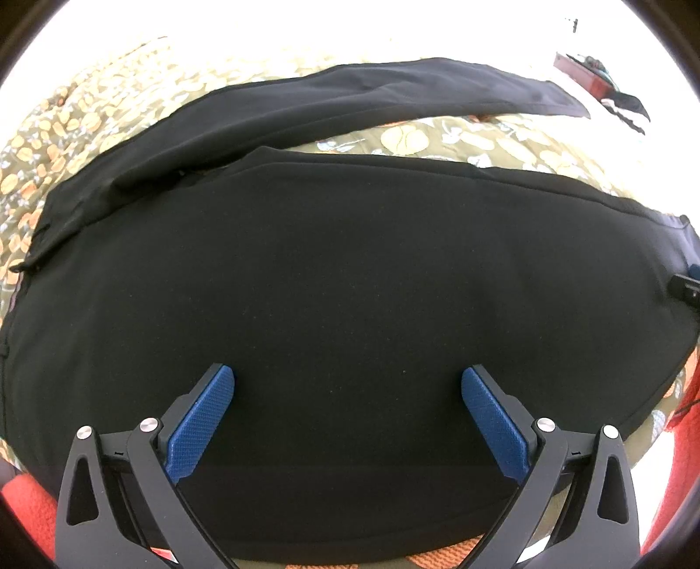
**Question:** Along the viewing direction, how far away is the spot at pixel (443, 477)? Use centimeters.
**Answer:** ~7.8 centimeters.

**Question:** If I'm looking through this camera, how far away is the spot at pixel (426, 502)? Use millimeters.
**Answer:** ~74 millimeters.

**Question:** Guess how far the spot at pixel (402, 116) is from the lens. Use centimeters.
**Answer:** ~18.9 centimeters.

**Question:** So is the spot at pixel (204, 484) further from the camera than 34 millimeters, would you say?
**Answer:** Yes.

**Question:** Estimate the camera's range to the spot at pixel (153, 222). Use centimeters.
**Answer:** ~13.8 centimeters.

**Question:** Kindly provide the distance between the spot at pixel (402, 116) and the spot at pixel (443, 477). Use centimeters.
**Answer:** ~24.2 centimeters.

